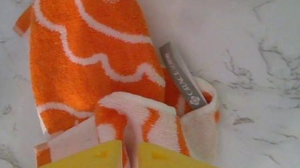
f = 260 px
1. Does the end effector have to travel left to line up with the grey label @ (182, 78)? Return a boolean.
False
